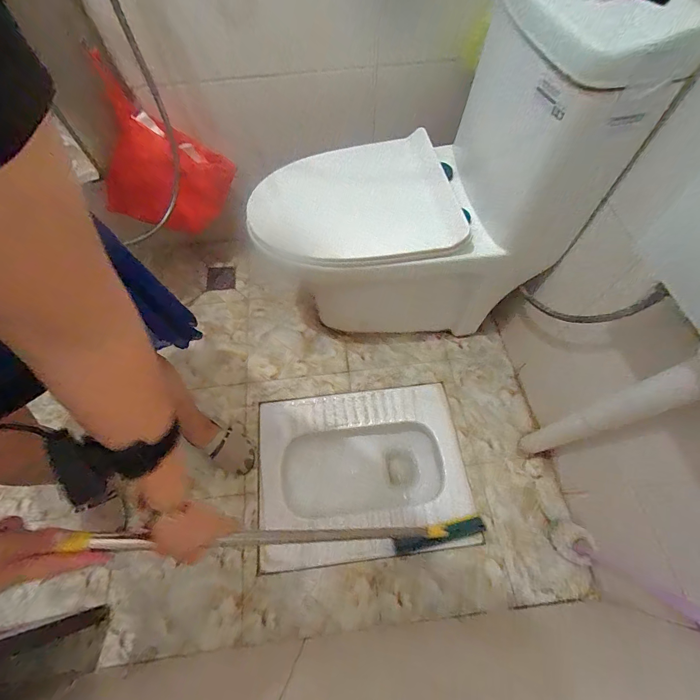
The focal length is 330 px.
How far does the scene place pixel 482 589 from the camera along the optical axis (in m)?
0.743

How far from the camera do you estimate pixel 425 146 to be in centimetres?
76.5

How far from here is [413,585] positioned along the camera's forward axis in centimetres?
75.5

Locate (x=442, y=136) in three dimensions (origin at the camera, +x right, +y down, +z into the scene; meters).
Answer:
(0.297, -0.686, 1.073)

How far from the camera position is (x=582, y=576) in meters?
0.732

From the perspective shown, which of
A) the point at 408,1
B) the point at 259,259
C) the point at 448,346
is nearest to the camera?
the point at 408,1

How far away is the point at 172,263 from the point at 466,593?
1.269 metres

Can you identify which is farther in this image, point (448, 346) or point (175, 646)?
point (448, 346)

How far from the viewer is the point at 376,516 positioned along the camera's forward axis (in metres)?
0.816

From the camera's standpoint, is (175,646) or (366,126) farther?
(366,126)

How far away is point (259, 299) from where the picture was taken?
1091 millimetres

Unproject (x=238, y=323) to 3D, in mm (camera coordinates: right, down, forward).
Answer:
(-355, -83, 1062)

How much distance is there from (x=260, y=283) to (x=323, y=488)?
66.8 centimetres

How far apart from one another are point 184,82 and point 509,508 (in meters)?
1.275

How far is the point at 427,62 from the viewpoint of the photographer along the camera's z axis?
0.815 meters

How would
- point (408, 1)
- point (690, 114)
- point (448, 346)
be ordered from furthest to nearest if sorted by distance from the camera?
1. point (448, 346)
2. point (408, 1)
3. point (690, 114)

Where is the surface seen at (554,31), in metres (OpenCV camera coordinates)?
(0.339, -0.528, 0.554)

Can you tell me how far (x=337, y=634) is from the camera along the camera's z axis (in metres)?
0.702

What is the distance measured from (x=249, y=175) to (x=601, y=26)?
89.9cm

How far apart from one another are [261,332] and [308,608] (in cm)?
71.8

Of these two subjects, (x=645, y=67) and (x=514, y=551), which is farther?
(x=514, y=551)

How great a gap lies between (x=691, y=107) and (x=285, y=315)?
3.070 ft

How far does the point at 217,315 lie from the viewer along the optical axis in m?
1.074
